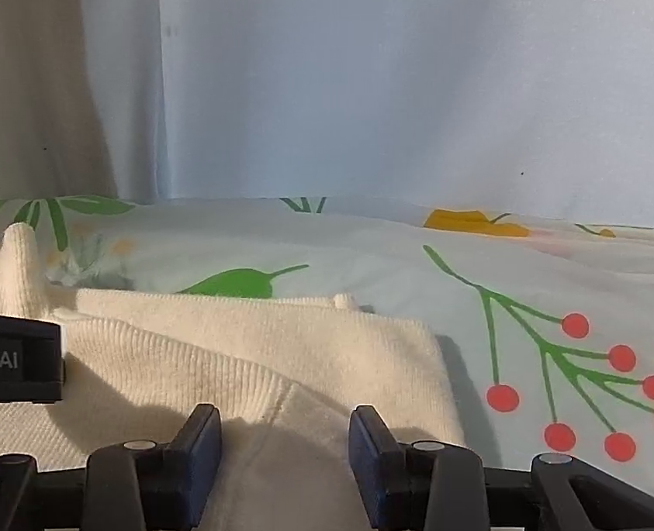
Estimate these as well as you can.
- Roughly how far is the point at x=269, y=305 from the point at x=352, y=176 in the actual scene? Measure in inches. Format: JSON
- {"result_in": 5.7}
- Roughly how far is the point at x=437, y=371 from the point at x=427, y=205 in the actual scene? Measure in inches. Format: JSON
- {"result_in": 6.5}
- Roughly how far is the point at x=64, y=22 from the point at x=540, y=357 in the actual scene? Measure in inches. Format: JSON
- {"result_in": 11.4}
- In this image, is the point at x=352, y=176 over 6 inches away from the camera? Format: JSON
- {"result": true}
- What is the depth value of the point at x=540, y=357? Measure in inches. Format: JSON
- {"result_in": 8.1}
